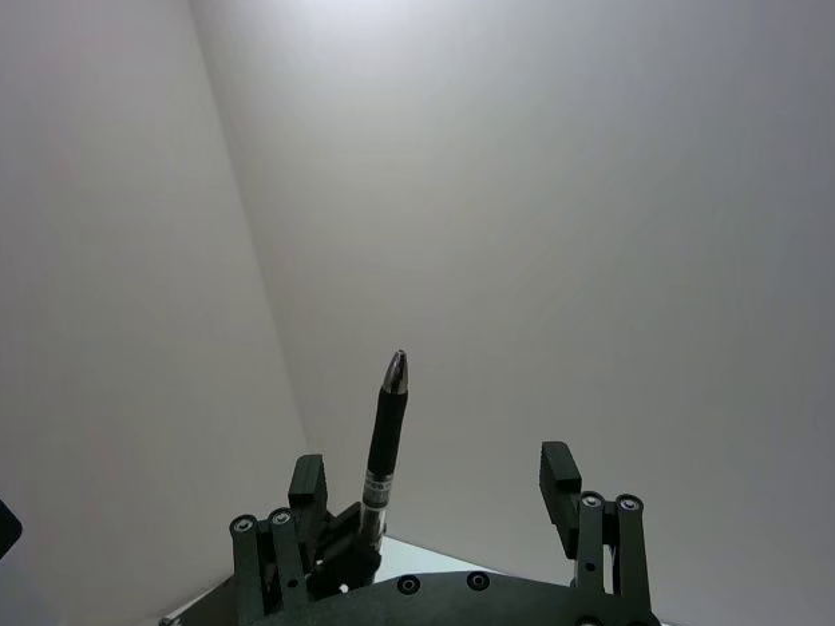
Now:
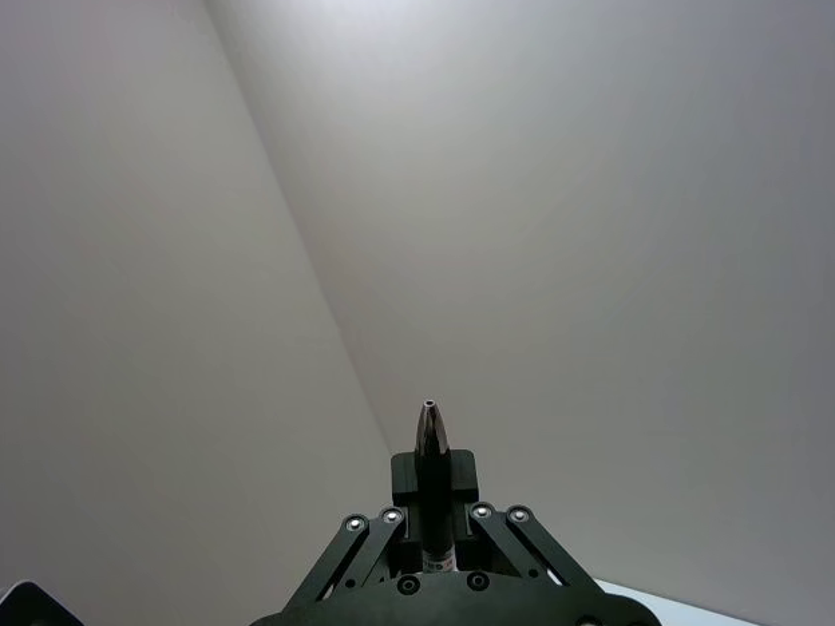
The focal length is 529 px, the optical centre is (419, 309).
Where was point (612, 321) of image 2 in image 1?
[529, 329]
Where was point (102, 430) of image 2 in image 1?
[18, 375]
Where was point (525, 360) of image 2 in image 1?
[448, 357]
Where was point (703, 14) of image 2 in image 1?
[633, 77]
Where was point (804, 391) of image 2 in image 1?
[675, 403]
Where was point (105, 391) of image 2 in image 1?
[27, 336]
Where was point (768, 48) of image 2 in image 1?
[679, 116]
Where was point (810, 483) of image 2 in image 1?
[670, 482]
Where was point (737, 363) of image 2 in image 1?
[627, 375]
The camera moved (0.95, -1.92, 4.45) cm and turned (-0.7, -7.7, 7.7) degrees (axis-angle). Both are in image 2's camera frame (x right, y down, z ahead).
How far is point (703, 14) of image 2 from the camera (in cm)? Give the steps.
Same point in image 1: (633, 77)
Lens distortion: small
Corrected for the turn = (633, 77) rotated by (0.7, 7.7, -7.7) degrees = (685, 21)
Parallax in x = 685 - 703 = -18 px
Pixels from centre = 685 - 419 = 266 px
Depth = (focal length * move right - pixels from centre * move ahead) / parallax = (529 * 0.95 - 266 * 4.45) / (-18) = (502.55 - 1183.7) / (-18) = -681.15 / (-18) = 37.8 cm
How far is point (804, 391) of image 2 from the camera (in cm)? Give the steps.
Same point in image 1: (675, 403)
Lens distortion: small
Corrected for the turn = (675, 403) rotated by (0.7, 7.7, -7.7) degrees = (780, 361)
Parallax in y = 361 - 391 = -30 px
Pixels from centre = 361 - 309 = 52 px
Depth = (focal length * move down - pixels from centre * move ahead) / parallax = (529 * (-1.92) - 52 * 4.45) / (-30) = (-1015.68 - 231.4) / (-30) = -1247.08 / (-30) = 41.6 cm
